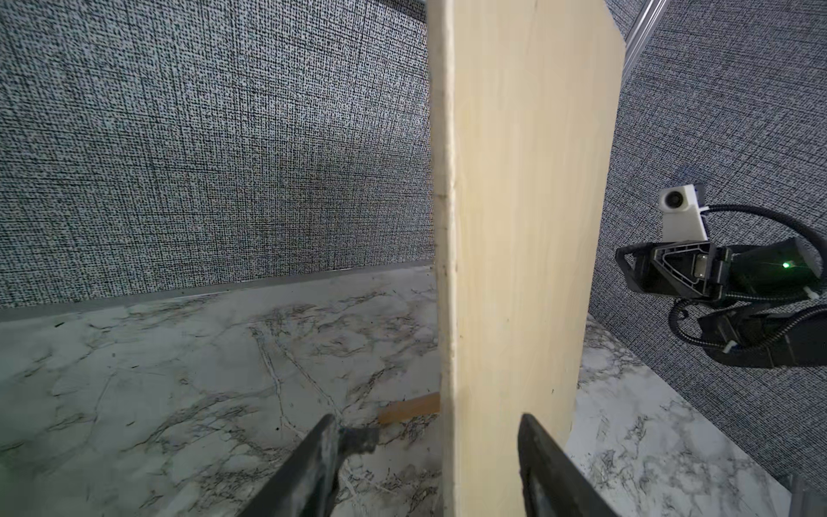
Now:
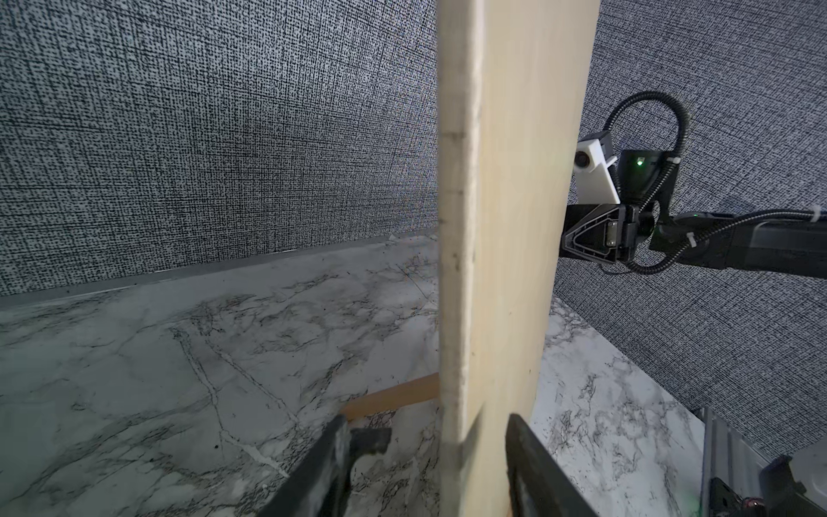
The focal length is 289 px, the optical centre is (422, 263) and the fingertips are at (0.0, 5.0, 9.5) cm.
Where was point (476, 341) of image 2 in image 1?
[464, 326]
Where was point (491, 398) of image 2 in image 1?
[487, 385]
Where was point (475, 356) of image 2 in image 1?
[464, 339]
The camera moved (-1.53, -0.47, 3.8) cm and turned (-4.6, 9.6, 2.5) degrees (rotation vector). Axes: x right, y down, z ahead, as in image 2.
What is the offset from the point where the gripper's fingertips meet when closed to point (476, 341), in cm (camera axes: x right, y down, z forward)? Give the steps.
Same point in image 1: (464, 326)
Lens distortion: small
With the camera's turn undone = (464, 326) rotated by (4.6, -9.6, -2.5) degrees = (417, 301)
Disparity in x = 417 - 476 = -59 px
Pixels from centre = 417 - 422 = -5 px
Depth = (focal length * move right - pixels from centre * move ahead) / disparity = (289 * (-1.53) - (-5) * 3.8) / (-59) = (-442.17 - (-19)) / (-59) = -423.17 / (-59) = 7.2 cm
Right of the camera = (x - centre x) * depth / focal length = (476 - 422) * 7.2 / 289 = 1.3 cm
Down from the camera = (y - centre y) * depth / focal length = (341 - 263) * 7.2 / 289 = 1.9 cm
From the fingertips = (right, down, depth) - fingertips = (1.3, 1.9, 7.2) - (0.0, 5.0, 9.5) = (1.3, -3.1, -2.3) cm
Between the fingers? no
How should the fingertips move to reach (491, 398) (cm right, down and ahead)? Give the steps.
Same point in image 1: (487, 385)
Lens distortion: small
With the camera's turn undone = (487, 385) rotated by (4.6, -9.6, -2.5) degrees = (441, 354)
Disparity in x = 441 - 491 = -50 px
Pixels from centre = 441 - 422 = 19 px
Depth = (focal length * move right - pixels from centre * move ahead) / disparity = (289 * (-1.53) - 19 * 3.8) / (-50) = (-442.17 - 72.2) / (-50) = -514.37 / (-50) = 10.3 cm
Right of the camera: about 2.4 cm
Down from the camera: about 4.5 cm
From the fingertips = (right, down, depth) - fingertips = (2.4, 4.5, 10.3) - (0.0, 5.0, 9.5) = (2.4, -0.5, 0.8) cm
Between the fingers? maybe
